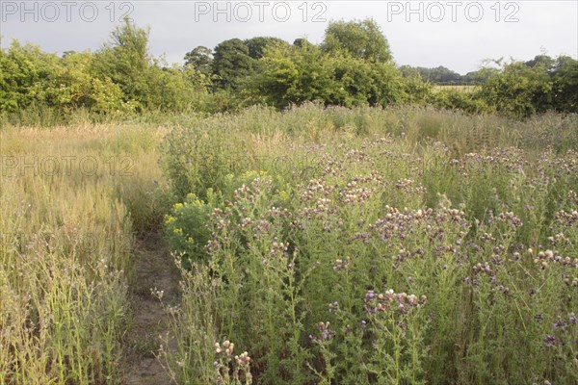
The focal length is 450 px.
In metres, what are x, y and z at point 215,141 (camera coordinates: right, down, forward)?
(-0.89, -0.62, 5.44)

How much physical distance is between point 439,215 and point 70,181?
15.9 feet

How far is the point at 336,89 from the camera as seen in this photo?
18188 millimetres

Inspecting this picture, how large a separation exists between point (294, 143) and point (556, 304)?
4.26 meters

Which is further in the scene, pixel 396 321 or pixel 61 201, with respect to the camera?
pixel 61 201

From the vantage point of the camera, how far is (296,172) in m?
4.89

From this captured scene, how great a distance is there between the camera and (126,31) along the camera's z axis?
1955 cm

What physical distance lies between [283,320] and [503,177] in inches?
117

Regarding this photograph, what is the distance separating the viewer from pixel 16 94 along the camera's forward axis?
15.8 meters

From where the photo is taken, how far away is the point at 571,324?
2059 mm

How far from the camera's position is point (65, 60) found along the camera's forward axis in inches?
722

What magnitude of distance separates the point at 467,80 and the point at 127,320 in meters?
21.8

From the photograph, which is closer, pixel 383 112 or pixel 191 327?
pixel 191 327

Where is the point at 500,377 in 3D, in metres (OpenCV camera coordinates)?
(1.09, 0.96, 2.33)

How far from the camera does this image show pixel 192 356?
2.96 m

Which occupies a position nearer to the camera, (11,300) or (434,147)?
(11,300)

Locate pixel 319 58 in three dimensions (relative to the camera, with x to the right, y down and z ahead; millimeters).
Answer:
(1384, -6131, 20562)

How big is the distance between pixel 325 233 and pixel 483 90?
57.0 ft

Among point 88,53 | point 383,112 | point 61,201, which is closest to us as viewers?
point 61,201

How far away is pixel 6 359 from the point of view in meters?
2.55

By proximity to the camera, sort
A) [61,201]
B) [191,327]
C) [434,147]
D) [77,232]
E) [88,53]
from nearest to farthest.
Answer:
[191,327] → [77,232] → [61,201] → [434,147] → [88,53]

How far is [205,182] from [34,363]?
3.10m

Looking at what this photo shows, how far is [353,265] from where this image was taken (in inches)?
114
